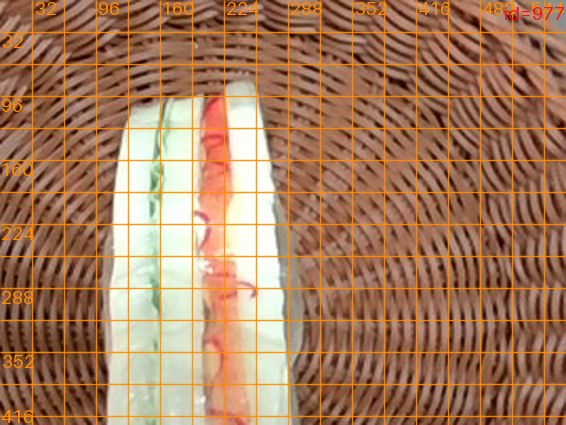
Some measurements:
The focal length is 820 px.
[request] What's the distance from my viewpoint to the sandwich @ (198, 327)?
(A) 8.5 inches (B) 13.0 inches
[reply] (A)
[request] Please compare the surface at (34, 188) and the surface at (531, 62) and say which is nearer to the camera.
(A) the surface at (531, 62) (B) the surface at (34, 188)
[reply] (A)
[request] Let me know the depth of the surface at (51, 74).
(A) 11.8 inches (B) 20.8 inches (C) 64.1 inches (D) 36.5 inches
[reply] (A)
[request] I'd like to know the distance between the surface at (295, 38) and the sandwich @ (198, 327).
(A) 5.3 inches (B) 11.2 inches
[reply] (A)
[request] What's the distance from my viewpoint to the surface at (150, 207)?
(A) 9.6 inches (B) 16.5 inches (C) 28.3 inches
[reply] (A)
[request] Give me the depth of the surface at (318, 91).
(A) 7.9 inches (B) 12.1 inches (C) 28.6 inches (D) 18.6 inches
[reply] (B)
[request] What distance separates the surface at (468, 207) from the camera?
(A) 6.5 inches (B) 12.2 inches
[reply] (B)
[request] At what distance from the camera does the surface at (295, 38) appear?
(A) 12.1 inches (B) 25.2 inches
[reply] (A)
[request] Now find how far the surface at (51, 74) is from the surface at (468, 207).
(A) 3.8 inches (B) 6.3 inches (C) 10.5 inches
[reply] (B)
